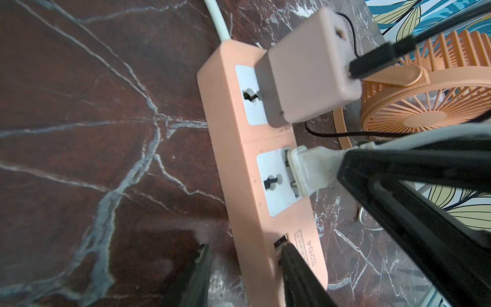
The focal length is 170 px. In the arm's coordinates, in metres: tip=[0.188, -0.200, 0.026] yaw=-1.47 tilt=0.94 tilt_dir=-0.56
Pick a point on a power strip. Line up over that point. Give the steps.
Power strip: at (270, 214)
Spot straight below the gripper: (225, 243)
Offset right in the picture ~ 0.009 m
Offset up in the picture ~ 0.018 m
Picture right, in the arm's axes = (cos(yaw), sin(yaw)) = (cos(-1.47), sin(-1.47)) = (0.101, -0.995)
Picture up, in the arm's axes = (-sin(yaw), cos(yaw)) = (0.995, 0.101)
Move = offset right * picture right + offset up * picture up = 0.009 * (0.101, -0.995) + 0.018 * (0.995, 0.101) = (0.019, -0.007) m
New position = tip + move = (0.188, -0.200) + (0.019, -0.007) = (0.207, -0.207) m
Distance to move = sqrt(0.019**2 + (-0.007)**2) = 0.02025 m
Lined up to begin with (within 0.02 m)? 0.02025 >= 0.02, so no
